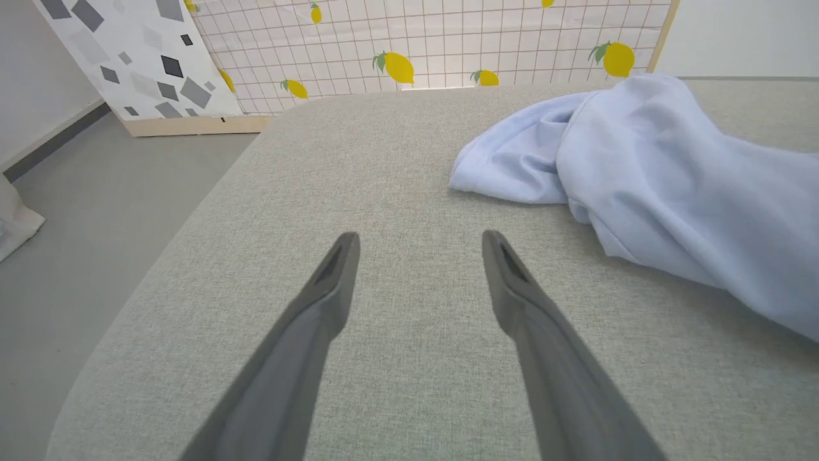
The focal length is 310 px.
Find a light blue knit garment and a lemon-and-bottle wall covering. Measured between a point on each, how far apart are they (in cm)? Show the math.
Light blue knit garment: at (695, 199), depth ≈ 17.5 cm
Lemon-and-bottle wall covering: at (299, 50), depth ≈ 88.9 cm
Offset in the image plane ≈ 67.4 cm
Depth offset = 88.9 - 17.5 = 71.4 cm
Total distance = sqrt(offset in the image plane^2 + depth offset^2) = sqrt(67.4^2 + 71.4^2) = 98.2 cm
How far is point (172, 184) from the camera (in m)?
1.002
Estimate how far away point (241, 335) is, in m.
0.211
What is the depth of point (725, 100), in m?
0.329
